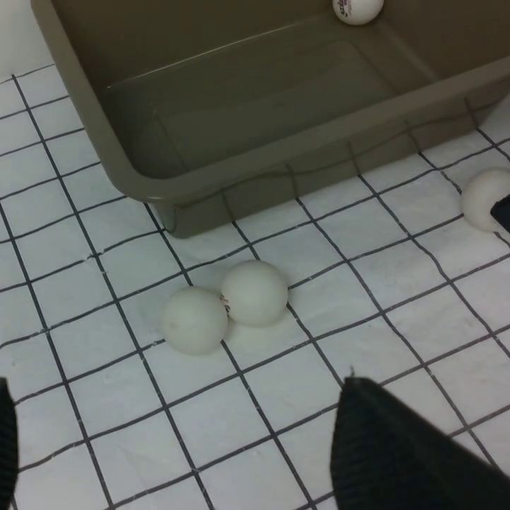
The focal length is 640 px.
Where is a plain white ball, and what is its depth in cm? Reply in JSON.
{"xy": [253, 285], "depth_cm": 36.8}
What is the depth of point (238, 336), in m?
0.387
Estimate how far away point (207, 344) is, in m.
0.367
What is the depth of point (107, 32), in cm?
49.1
